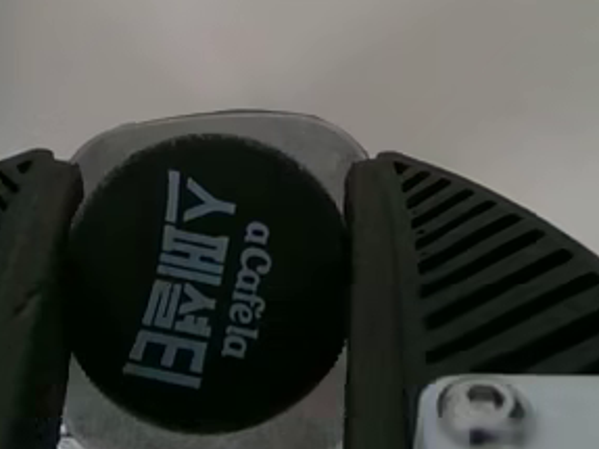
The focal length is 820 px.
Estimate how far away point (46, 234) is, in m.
0.10
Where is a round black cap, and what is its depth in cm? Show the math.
Position in the image: (207, 264)
Edge pixels: (207, 136), (207, 431)
Size in the image = 431 - 136 = 295 px
Physical size ≈ 3.8 cm
Depth = focal length · physical size / size in the image = 820 · 3.8 / 295 = 10.6 cm
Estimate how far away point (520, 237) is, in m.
0.10
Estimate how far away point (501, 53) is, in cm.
28.9
